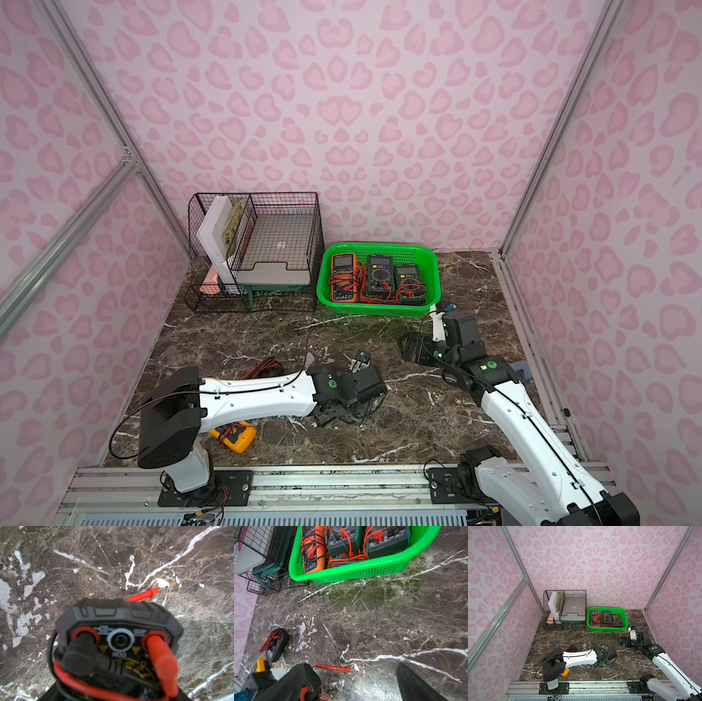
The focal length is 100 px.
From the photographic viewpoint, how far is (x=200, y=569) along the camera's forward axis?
142 mm

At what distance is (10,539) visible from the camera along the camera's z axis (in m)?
0.140

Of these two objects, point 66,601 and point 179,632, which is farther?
point 66,601

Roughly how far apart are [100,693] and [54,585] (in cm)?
14.7

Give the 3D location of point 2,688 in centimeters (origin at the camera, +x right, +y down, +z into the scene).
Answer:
(-18.8, 11.6, 15.8)

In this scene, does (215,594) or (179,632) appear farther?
(215,594)

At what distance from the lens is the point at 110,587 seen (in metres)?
0.144

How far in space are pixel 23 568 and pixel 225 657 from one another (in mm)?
323

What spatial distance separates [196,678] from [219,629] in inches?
2.99

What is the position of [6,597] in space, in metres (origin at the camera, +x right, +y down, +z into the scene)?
(-0.168, -0.023, 0.146)

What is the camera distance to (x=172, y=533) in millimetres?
138

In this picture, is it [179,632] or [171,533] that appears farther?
[171,533]

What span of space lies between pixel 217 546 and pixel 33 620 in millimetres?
283

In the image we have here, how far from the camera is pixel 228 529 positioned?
138 millimetres

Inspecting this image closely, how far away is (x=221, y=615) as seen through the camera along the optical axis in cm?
14.7

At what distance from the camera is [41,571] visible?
143 millimetres

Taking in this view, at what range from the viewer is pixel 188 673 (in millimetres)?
155

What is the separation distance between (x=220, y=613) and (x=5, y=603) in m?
0.319

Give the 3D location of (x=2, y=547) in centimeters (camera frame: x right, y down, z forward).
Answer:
(-16.9, -9.1, 14.0)

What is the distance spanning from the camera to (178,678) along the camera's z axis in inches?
6.10

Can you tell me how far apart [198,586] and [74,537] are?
0.187 meters
